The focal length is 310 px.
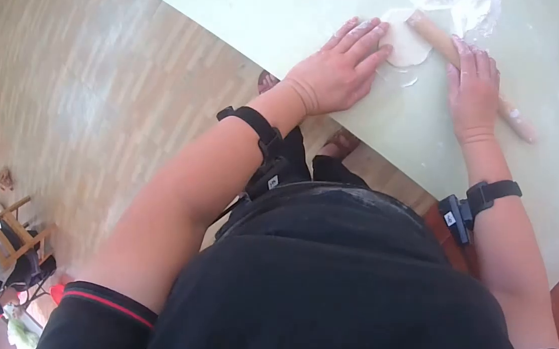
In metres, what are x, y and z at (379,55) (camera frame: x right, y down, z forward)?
(0.124, -0.152, 0.358)

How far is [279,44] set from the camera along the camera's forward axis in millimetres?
395

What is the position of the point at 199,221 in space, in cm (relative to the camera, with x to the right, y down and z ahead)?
(-7.5, 4.3, 28.1)

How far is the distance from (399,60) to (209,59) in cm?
85.4

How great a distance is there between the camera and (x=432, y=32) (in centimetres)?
34.0

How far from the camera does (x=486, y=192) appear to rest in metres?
0.307

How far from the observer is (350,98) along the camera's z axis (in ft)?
1.245

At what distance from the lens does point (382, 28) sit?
35.7 centimetres

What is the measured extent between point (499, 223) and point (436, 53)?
248mm

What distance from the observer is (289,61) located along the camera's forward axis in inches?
15.69

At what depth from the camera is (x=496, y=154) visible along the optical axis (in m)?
0.321

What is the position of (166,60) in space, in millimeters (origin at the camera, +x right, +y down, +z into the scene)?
(-447, -429, 1081)

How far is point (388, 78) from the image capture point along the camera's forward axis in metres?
0.392

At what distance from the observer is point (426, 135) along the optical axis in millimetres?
409
